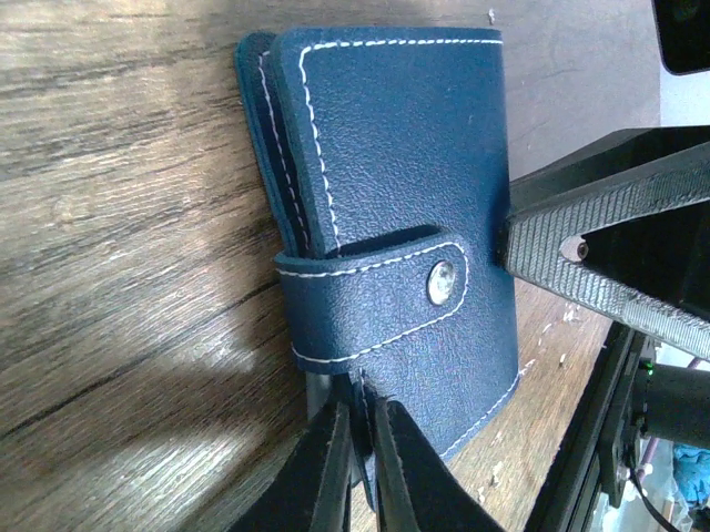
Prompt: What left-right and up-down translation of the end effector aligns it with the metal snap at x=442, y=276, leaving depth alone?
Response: 1.8 cm to the right and 2.9 cm up.

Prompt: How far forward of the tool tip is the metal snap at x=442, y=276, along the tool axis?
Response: 1.5 cm.

